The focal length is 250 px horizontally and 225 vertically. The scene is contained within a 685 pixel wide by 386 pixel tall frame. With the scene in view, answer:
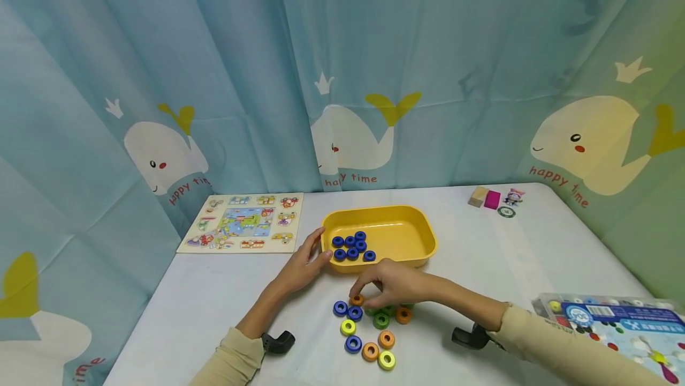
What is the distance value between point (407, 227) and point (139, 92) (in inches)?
27.41

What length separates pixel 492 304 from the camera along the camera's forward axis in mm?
369

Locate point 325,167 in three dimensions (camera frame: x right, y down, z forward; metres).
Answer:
(-0.012, -0.075, 0.684)

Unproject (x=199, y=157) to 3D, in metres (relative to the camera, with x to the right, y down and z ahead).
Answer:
(-0.362, -0.109, 0.705)

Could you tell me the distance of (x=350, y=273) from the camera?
55.7 cm

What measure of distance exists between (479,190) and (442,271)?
11.58 inches

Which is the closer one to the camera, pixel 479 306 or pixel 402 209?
pixel 479 306

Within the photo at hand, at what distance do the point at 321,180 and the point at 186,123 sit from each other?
0.374 meters

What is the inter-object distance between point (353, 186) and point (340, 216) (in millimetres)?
177

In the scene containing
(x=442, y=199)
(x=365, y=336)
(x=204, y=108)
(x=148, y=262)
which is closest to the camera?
(x=365, y=336)

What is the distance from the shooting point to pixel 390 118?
58.2cm

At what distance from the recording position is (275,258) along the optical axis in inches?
23.82

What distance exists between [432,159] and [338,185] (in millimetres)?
274

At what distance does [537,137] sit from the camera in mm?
651

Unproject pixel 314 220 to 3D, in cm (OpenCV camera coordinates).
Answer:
(-3.9, 8.0, 67.3)

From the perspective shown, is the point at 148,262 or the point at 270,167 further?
the point at 270,167

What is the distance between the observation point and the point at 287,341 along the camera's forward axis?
1.475ft

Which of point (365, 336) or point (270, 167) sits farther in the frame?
point (270, 167)

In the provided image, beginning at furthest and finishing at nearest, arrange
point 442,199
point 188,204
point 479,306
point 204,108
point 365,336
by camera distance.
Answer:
point 188,204 → point 442,199 → point 204,108 → point 365,336 → point 479,306

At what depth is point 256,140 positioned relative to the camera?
648 millimetres

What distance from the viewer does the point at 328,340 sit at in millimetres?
461

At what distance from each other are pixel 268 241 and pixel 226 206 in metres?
0.206

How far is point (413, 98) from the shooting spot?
21.67 inches
